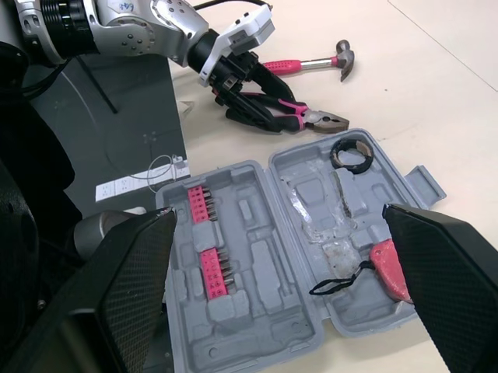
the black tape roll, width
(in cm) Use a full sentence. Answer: The estimated width of the black tape roll is 4.4 cm.
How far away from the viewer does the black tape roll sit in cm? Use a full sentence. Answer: By my estimate, the black tape roll is 34.3 cm from the camera.
